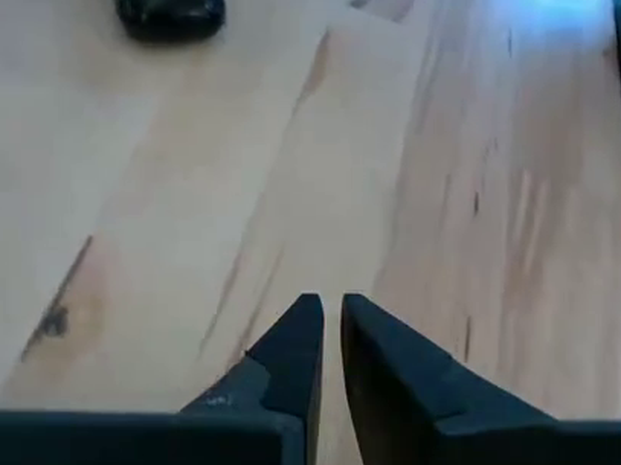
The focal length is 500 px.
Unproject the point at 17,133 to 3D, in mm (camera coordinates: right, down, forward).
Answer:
(-99, -33, 158)

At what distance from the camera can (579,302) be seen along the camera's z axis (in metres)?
0.193

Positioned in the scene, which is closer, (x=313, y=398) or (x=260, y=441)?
(x=260, y=441)

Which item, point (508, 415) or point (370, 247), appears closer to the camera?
point (508, 415)

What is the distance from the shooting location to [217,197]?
0.169m

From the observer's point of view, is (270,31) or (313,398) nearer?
(313,398)

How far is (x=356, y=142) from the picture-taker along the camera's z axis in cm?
19.8

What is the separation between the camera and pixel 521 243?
0.198 metres

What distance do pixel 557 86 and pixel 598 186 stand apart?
0.179 feet

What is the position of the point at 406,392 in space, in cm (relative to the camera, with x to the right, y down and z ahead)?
(1.2, 2.0, 6.3)

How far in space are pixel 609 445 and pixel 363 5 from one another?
0.231 meters

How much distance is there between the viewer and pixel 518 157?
0.218m

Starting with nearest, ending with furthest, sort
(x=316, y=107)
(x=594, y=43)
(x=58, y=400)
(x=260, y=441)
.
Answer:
1. (x=260, y=441)
2. (x=58, y=400)
3. (x=316, y=107)
4. (x=594, y=43)

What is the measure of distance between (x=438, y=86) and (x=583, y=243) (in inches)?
3.50

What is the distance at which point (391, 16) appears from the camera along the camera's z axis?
9.23 inches

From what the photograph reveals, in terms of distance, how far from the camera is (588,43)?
0.265m

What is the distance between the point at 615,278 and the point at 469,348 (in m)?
0.077

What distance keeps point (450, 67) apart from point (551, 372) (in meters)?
0.136

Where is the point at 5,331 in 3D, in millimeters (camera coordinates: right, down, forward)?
(-85, 28, 130)

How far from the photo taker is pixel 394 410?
66 mm

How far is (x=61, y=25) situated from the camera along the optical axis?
18.3 centimetres

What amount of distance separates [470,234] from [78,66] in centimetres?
16.1

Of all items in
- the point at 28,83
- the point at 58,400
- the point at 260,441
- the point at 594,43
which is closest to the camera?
the point at 260,441
